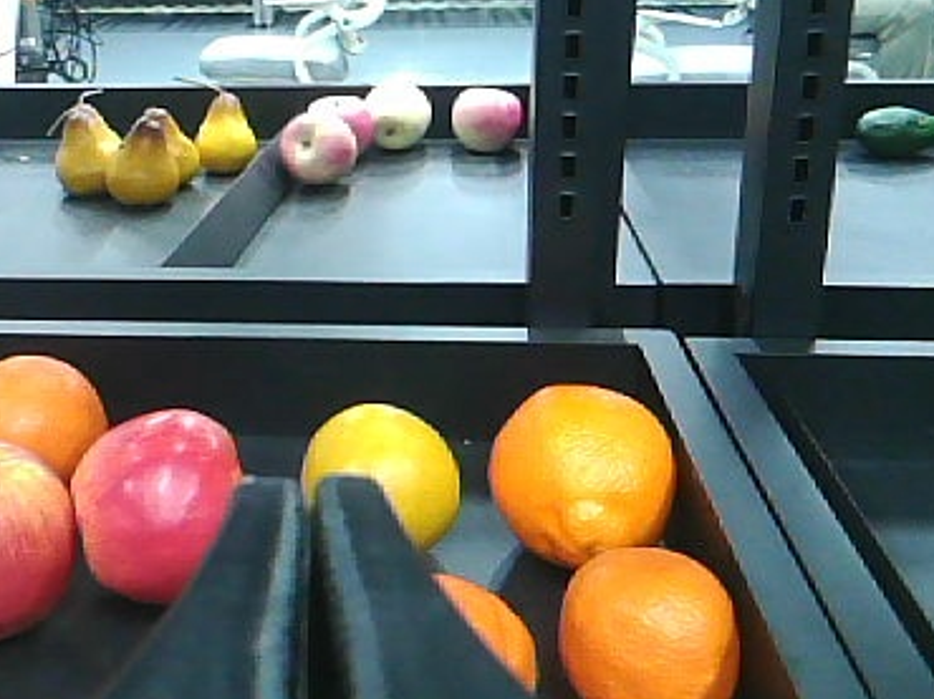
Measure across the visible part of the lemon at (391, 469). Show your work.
Physical span ≈ 8.0 cm
Opposite edges: (314, 436), (460, 499)
Span in the image = sqrt((460 - 314)^2 + (499 - 436)^2) = 159 px
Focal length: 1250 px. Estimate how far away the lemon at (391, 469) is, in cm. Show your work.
Distance from the camera = focal length * physical span / span in the image = 1250 * 8.0 / 159 = 62.9 cm
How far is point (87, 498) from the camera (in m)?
0.59
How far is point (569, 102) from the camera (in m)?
0.75
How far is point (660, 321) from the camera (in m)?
0.86
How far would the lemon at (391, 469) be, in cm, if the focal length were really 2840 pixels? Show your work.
Distance from the camera = focal length * physical span / span in the image = 2840 * 8.0 / 159 = 142.9 cm
